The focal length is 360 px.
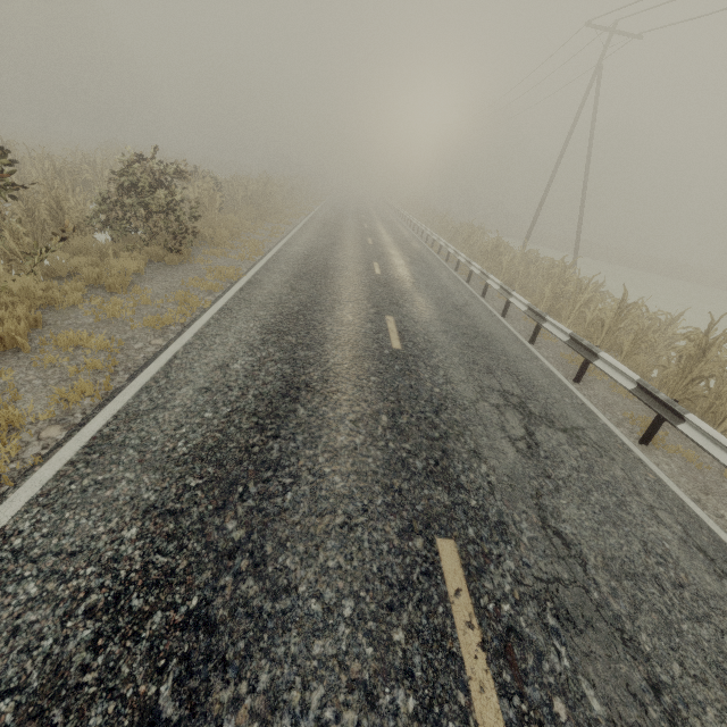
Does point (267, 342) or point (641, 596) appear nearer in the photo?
point (641, 596)

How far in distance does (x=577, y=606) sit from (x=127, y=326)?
715cm

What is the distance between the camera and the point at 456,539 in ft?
11.0

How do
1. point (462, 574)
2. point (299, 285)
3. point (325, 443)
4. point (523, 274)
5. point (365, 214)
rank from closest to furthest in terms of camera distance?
point (462, 574) → point (325, 443) → point (299, 285) → point (523, 274) → point (365, 214)

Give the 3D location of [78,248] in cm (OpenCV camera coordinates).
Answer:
(-696, -282, 889)

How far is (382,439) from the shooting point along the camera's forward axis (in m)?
4.43

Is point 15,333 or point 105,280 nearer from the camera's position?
point 15,333

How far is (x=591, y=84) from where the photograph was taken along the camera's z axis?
63.5 feet

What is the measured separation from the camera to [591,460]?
16.5 feet

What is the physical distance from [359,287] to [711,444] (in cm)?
782

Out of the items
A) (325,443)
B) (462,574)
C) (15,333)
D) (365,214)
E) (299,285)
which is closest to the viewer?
(462,574)

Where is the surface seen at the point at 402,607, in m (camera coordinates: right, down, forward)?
(0.29, 1.82, 2.71)

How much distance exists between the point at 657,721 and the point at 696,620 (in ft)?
4.02

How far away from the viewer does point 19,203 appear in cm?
813

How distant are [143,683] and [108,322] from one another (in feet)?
18.9

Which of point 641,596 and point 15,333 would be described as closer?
point 641,596

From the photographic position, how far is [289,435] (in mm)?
4180

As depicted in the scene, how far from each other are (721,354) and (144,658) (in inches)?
373

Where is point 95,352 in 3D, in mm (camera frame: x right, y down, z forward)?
(-3841, -155, 5219)

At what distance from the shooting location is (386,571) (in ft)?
9.63

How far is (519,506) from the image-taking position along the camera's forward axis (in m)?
3.90

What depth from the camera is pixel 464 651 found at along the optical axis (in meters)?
2.53
